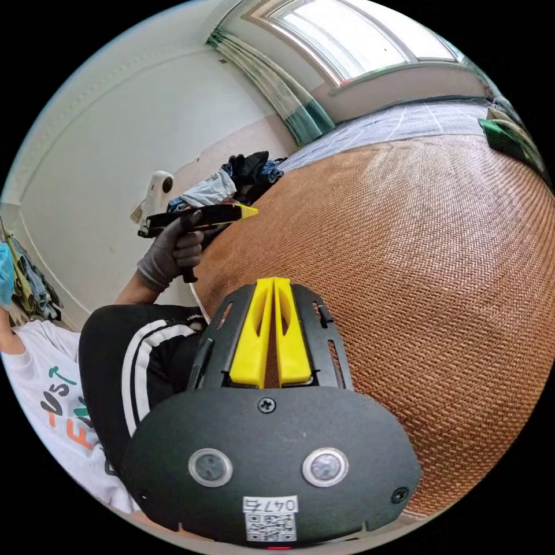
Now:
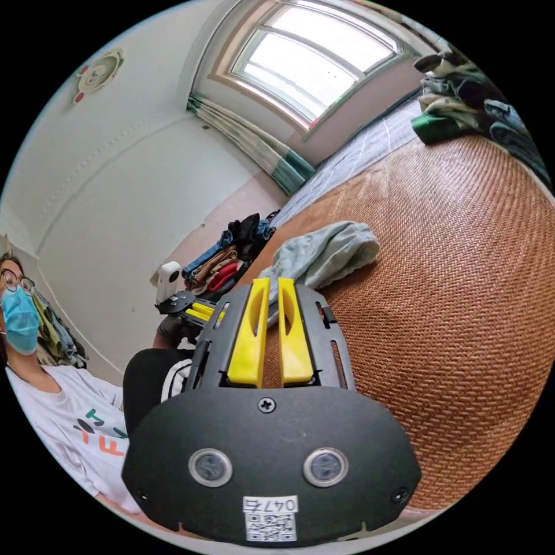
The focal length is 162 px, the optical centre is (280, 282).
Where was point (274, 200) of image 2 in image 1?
[282, 146]
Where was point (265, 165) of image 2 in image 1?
[281, 108]
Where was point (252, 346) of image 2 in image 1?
moved
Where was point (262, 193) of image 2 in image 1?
[271, 137]
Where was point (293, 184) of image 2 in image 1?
[307, 134]
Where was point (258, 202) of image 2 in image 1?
[265, 144]
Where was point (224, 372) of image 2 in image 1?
on the gripper
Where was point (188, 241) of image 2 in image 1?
[178, 176]
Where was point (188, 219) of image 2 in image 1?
[182, 152]
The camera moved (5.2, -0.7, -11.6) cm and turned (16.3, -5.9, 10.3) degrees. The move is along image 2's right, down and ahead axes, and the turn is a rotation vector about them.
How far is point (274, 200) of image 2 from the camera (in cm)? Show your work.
In image 1: (282, 146)
Lens distortion: too large to triangulate
Depth by eye ≈ 232.1 cm
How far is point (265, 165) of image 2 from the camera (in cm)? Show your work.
In image 1: (281, 108)
Lens distortion: too large to triangulate
Depth by eye ≈ 211.2 cm
